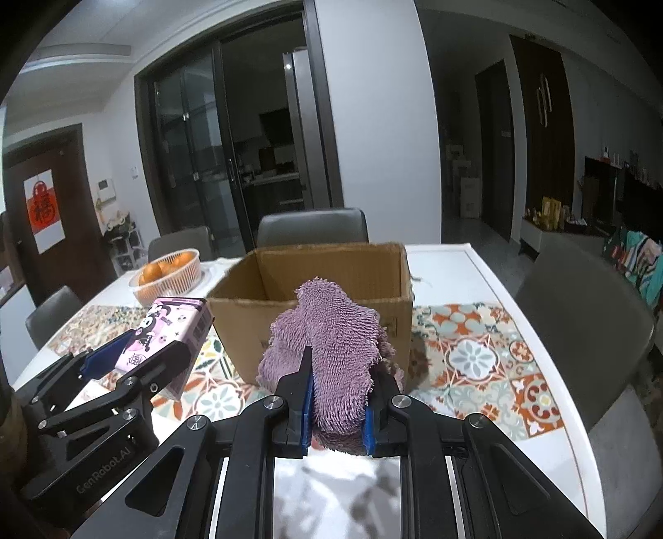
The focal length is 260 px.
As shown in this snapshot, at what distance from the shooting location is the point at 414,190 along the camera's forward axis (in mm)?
1352

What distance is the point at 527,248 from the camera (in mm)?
1954

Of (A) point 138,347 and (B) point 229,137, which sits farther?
(B) point 229,137

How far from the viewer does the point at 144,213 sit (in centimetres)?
167.6

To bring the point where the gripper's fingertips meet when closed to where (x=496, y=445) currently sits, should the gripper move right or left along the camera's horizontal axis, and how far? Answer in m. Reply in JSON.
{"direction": "right", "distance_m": 0.045}

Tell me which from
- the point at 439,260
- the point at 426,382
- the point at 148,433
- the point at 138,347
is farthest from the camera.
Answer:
the point at 439,260

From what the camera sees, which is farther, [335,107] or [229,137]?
[229,137]

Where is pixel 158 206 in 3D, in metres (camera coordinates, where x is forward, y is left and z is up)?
(1.677, 1.458, 0.654)

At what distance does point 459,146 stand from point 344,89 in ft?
8.983

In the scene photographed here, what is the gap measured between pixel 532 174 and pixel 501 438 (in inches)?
104.10

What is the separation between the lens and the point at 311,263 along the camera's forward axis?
0.376 metres

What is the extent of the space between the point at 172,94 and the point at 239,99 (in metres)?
1.964

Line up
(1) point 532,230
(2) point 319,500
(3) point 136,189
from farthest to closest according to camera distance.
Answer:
(1) point 532,230 → (3) point 136,189 → (2) point 319,500

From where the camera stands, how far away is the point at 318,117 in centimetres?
129.6

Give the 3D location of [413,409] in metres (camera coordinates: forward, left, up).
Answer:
(0.073, -0.025, -0.040)

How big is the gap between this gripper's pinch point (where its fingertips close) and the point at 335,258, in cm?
24.6

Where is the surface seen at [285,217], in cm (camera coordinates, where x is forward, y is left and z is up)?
(79.1, 16.0, 21.7)

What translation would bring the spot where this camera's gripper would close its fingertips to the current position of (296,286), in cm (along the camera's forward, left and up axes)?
(27.2, 6.1, 3.6)

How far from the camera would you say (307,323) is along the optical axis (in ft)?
0.394

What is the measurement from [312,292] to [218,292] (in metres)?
0.214

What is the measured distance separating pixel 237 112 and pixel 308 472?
408.3 centimetres

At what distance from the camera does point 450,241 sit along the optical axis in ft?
8.303

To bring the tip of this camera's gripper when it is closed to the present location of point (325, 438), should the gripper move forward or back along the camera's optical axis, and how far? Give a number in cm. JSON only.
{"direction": "back", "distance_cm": 4.2}

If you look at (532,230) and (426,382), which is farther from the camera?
(532,230)

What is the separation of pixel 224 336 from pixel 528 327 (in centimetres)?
46.8

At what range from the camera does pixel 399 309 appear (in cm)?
22.1

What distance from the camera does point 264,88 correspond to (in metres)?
2.682
